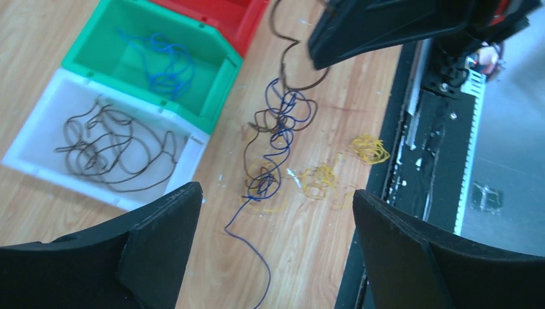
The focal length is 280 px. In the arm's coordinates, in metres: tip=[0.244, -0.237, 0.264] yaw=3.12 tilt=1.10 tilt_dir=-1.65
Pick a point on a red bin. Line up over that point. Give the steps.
Red bin: at (233, 16)
Where the gripper would land: (256, 209)
Error right in the picture ≈ -0.051 m
Error up in the picture ≈ 0.301 m
Picture right, in the arm's axes = (cos(yaw), sin(yaw)) = (cos(3.12), sin(3.12)) = (-1.000, 0.022)
Picture up, in the arm's axes = (-sin(yaw), cos(yaw)) = (-0.022, -1.000)
Move = error right × picture right + error up × picture up = -0.051 × (-1.000, 0.022) + 0.301 × (-0.022, -1.000) = (0.044, -0.302) m
Target = tip + move = (0.244, -0.237) + (0.044, -0.302) = (0.288, -0.539) m
Length of the move = √(0.044² + (-0.302)²) = 0.305 m
Already lined up (within 0.02 m)? 0.305 ≥ 0.02, so no
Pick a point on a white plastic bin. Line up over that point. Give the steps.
White plastic bin: at (71, 94)
Where the gripper would land: (256, 209)
Error right in the picture ≈ -0.231 m
Error up in the picture ≈ 0.125 m
Picture right, in the arm's axes = (cos(yaw), sin(yaw)) = (cos(3.12), sin(3.12)) = (-1.000, 0.022)
Picture up, in the arm's axes = (-sin(yaw), cos(yaw)) = (-0.022, -1.000)
Move = error right × picture right + error up × picture up = -0.231 × (-1.000, 0.022) + 0.125 × (-0.022, -1.000) = (0.228, -0.130) m
Target = tip + move = (0.244, -0.237) + (0.228, -0.130) = (0.472, -0.367) m
Length of the move = √(0.228² + (-0.130)²) = 0.262 m
Already lined up (within 0.02 m)? 0.262 ≥ 0.02, so no
